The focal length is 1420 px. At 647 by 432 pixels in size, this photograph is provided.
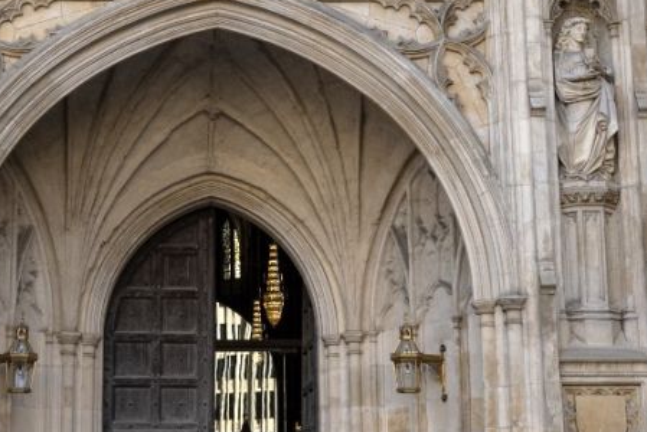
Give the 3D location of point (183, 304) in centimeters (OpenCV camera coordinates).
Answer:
(-169, 107, 1722)

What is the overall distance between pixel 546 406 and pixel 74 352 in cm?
590

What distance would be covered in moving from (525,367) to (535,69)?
9.64 feet

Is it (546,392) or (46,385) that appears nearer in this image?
(546,392)

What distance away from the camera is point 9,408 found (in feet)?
51.3

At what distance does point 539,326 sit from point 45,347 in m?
5.99

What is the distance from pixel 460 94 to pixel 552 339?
263 centimetres

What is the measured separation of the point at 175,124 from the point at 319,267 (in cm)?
240

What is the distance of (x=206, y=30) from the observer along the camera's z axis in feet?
47.8

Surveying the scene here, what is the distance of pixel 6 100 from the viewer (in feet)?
45.6

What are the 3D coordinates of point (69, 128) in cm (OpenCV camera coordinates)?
(-293, -101, 1643)

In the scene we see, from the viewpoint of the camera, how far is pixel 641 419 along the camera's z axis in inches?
531

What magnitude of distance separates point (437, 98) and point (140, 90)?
4.07 metres

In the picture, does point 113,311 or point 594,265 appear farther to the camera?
point 113,311

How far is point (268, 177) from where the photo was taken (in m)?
17.1

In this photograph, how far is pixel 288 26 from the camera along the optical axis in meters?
14.3

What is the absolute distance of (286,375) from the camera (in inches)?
920

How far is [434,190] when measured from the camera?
52.7 ft

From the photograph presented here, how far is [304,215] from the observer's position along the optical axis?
671 inches

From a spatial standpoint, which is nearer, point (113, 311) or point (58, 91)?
point (58, 91)

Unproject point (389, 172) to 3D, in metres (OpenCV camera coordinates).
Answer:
(0.77, -0.51, 16.58)
